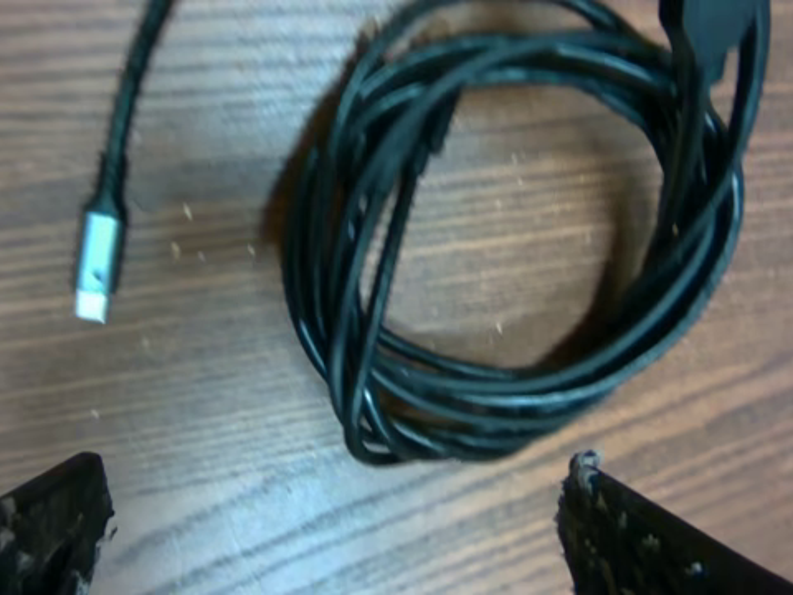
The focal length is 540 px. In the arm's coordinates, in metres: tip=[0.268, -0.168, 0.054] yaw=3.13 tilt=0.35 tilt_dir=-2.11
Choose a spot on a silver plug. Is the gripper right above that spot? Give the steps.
Silver plug: at (94, 263)
Spot straight below the gripper: (299, 379)
Error right in the image: about -0.052 m
Error up in the image: about 0.035 m
Image right, in the arm's axes = (cos(yaw), sin(yaw)) = (cos(3.13), sin(3.13)) = (-1.000, 0.012)
Image up, in the arm's axes = (-sin(yaw), cos(yaw)) = (-0.012, -1.000)
Move = error right * image right + error up * image up = -0.052 * (-1.000, 0.012) + 0.035 * (-0.012, -1.000) = (0.052, -0.036) m
Goal = tip + move = (0.268, -0.168) + (0.052, -0.036) = (0.320, -0.204) m
Length of the move = sqrt(0.052^2 + (-0.036)^2) = 0.063 m
Lined up (within 0.02 m)? 0.063 >= 0.02, so no
